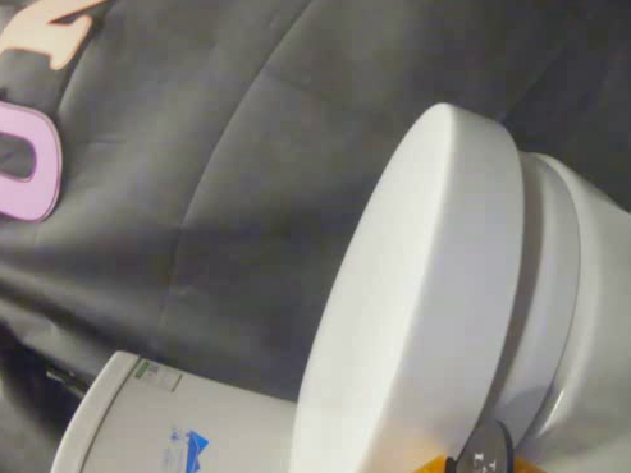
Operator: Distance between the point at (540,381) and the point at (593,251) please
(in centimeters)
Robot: 5.9 cm
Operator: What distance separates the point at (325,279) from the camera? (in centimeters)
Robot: 71.2 cm
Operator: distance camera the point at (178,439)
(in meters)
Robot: 0.409 m
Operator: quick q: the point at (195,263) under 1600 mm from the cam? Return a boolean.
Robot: true
